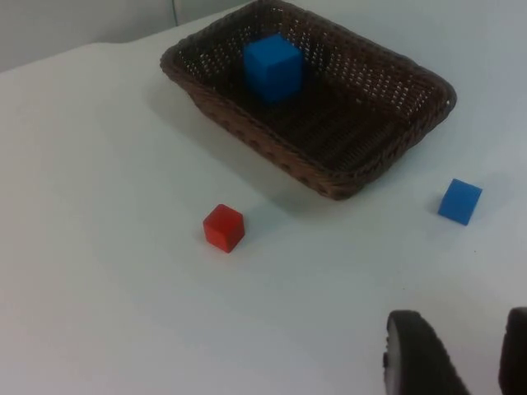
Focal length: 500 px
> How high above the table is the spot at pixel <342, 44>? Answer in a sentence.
It's 0.07m up.
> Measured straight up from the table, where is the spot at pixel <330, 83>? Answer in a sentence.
Its height is 0.02m.
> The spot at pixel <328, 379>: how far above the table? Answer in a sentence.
It's 0.00m up.
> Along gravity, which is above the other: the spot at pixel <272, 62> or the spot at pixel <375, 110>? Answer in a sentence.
It's the spot at pixel <272, 62>.
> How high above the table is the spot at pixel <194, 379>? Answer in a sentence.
It's 0.00m up.
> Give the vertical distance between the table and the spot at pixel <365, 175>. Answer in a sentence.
Its height is 0.07m.
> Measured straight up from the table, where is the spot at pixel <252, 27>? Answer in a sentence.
Its height is 0.05m.
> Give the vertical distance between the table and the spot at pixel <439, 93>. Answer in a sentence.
Its height is 0.07m.
